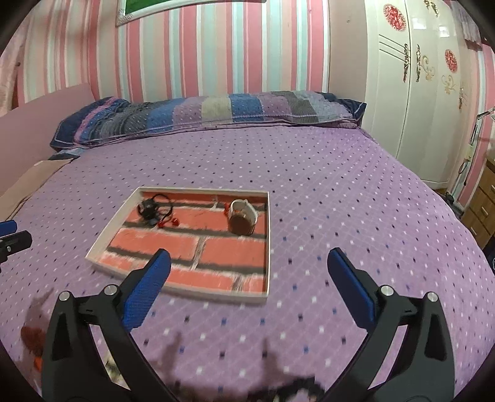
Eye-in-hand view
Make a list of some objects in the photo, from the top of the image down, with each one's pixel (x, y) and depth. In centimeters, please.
- brown and white cup: [242, 217], 34.3 cm
- brick-patterned tray: [210, 262], 30.7 cm

